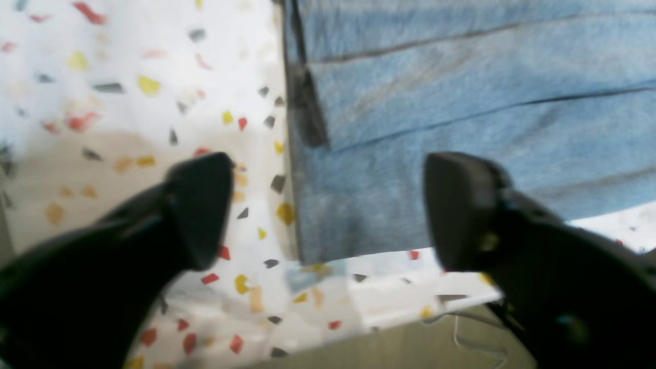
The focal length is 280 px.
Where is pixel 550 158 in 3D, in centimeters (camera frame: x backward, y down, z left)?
(-21.0, -2.2, -16.4)

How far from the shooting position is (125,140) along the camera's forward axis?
0.16m

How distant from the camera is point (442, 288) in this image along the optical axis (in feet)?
0.67

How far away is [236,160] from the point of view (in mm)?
175

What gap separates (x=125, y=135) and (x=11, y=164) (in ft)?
0.19

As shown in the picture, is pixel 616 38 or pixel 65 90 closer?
pixel 65 90

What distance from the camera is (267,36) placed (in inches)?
6.70

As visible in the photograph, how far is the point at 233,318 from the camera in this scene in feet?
0.60

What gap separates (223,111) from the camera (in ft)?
0.56

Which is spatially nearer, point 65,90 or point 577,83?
point 65,90

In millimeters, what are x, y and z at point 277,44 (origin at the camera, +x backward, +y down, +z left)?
(-172, -88, 35)

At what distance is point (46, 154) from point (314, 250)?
16.2 cm

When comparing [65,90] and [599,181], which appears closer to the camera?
[65,90]

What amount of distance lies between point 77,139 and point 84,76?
35mm

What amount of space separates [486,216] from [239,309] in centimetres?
16.8

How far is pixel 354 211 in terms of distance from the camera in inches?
7.31

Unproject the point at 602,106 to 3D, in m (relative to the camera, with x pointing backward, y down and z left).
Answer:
(-0.214, -0.063, -0.210)

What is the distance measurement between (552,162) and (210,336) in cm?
27.3

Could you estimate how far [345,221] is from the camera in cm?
18.4

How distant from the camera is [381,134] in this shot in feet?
0.55

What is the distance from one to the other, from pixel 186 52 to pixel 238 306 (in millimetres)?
161
